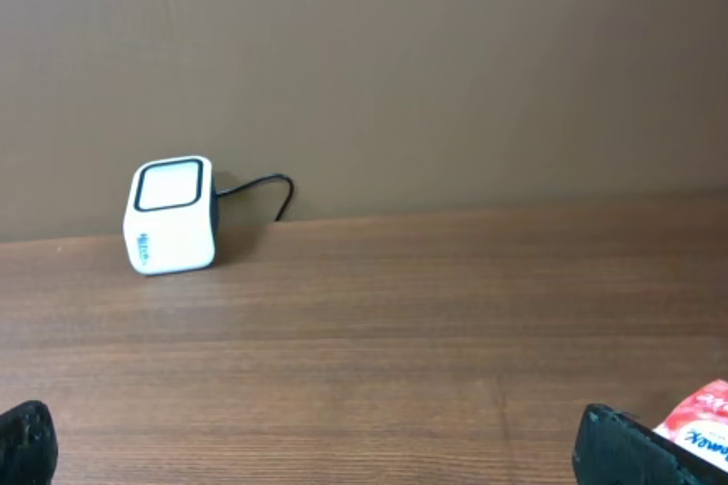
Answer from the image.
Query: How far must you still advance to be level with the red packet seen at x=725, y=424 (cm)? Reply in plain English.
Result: The fingertips would come level with the red packet seen at x=725, y=424 after a forward move of 13.3 centimeters.
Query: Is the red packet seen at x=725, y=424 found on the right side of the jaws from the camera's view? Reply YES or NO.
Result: YES.
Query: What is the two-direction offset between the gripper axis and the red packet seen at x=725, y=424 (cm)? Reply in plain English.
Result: The sideways and vertical offset from the gripper's axis to the red packet seen at x=725, y=424 is 20.4 centimeters right and 12.8 centimeters down.
